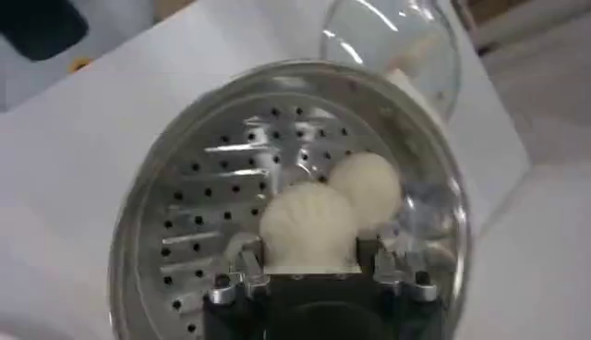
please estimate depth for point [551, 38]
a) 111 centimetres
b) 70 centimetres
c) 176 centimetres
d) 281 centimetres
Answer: a
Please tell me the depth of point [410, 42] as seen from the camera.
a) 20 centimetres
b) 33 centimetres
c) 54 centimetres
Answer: c
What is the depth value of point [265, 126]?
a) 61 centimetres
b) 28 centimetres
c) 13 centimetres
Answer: b
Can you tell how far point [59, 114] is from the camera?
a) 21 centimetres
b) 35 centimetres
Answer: b
